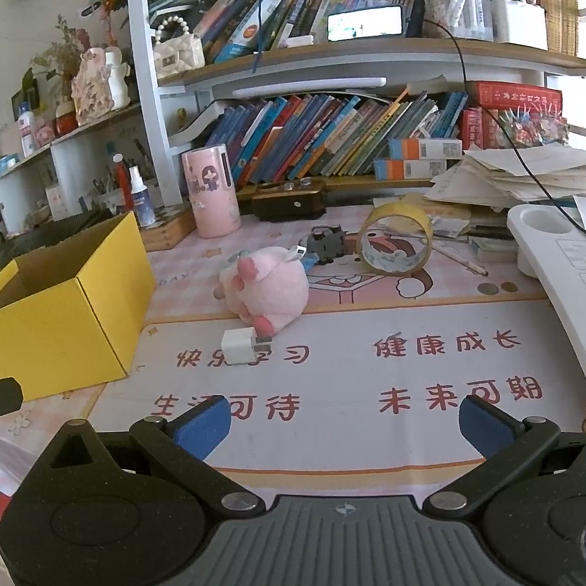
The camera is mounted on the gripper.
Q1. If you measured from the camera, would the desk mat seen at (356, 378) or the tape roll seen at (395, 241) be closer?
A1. The desk mat.

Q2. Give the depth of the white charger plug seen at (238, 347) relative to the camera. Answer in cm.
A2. 31.0cm.

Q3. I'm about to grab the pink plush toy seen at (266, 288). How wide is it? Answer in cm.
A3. 8.5cm.

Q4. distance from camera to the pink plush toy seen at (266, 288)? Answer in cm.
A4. 32.9cm.

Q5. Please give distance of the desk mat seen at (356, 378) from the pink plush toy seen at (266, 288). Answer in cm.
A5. 12.0cm.

